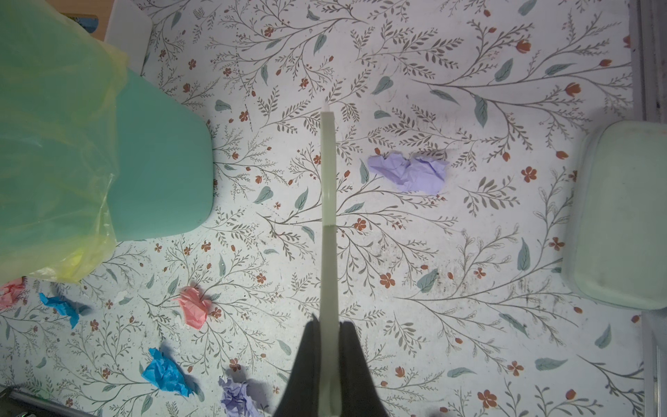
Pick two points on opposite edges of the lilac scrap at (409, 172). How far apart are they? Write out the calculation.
True size ≈ 9.3 cm
Opposite edges: (369, 168), (445, 177)
Size in the image = √((445 − 369)² + (177 − 168)²) = 77 px
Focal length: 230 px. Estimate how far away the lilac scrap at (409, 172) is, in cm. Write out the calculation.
Depth = focal length × true size / size in the image = 230 × 9.3 / 77 = 27.8 cm
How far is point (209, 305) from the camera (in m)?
0.357
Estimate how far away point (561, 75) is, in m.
0.278
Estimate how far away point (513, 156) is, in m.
0.282
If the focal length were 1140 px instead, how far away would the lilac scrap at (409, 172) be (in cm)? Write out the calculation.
Depth = focal length × true size / size in the image = 1140 × 9.3 / 77 = 137.7 cm
